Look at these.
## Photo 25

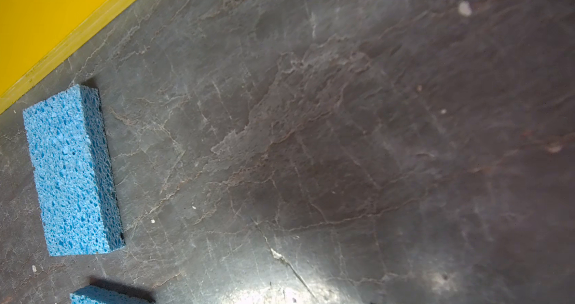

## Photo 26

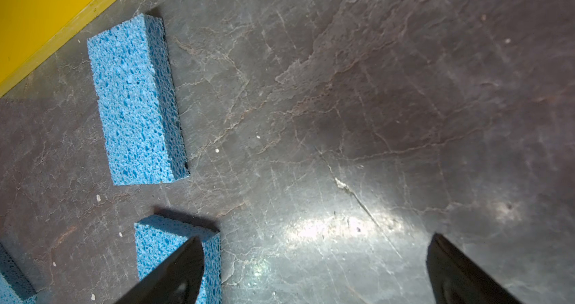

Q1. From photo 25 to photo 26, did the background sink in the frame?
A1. no

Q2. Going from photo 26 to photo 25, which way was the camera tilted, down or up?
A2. up

